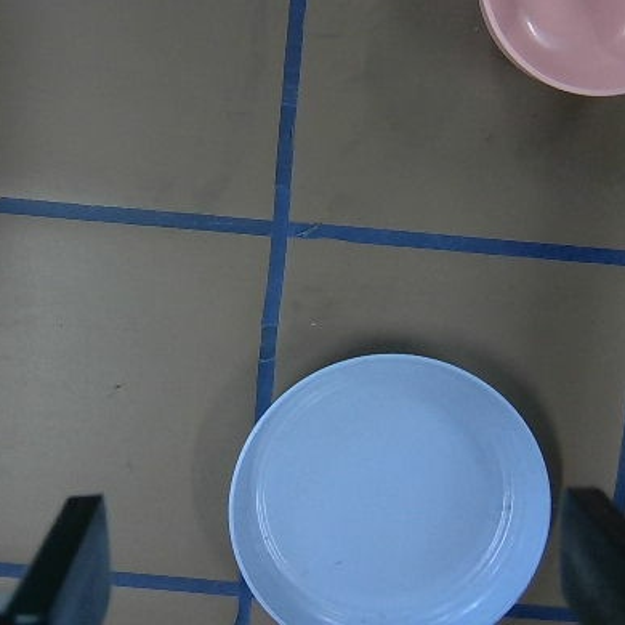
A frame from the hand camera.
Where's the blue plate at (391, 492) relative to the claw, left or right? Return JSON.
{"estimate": "right"}
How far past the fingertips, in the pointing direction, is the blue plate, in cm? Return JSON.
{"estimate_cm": 30.9}
